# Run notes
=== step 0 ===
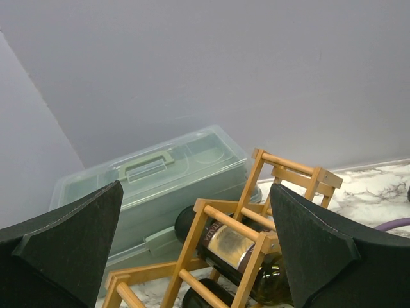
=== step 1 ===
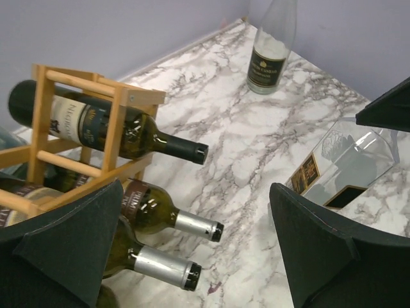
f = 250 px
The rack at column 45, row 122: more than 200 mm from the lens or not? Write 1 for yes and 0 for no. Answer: 1
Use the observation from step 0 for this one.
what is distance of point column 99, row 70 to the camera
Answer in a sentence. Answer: The distance from the camera to point column 99, row 70 is 576 mm.
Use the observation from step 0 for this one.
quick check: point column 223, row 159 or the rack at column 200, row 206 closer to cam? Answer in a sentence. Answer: Between point column 223, row 159 and the rack at column 200, row 206, the one more in the foreground is the rack at column 200, row 206.
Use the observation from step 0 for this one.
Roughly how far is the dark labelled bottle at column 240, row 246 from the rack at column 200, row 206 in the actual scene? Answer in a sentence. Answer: From the dark labelled bottle at column 240, row 246 to the rack at column 200, row 206 it is 81 mm.
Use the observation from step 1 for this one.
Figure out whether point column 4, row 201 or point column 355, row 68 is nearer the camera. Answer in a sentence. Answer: In the comparison between point column 355, row 68 and point column 4, row 201, the closer to the camera is point column 4, row 201.
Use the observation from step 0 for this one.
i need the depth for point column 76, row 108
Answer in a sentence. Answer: The range from the camera to point column 76, row 108 is 624 mm.
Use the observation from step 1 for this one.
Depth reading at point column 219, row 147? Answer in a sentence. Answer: Seen from the camera, point column 219, row 147 lies at a depth of 541 mm.
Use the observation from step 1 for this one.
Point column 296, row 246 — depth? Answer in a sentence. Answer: The camera is separated from point column 296, row 246 by 106 mm.
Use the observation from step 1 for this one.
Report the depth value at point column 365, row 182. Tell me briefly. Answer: Point column 365, row 182 is at a depth of 292 mm.
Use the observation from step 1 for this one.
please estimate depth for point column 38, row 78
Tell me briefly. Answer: Point column 38, row 78 is at a depth of 304 mm.
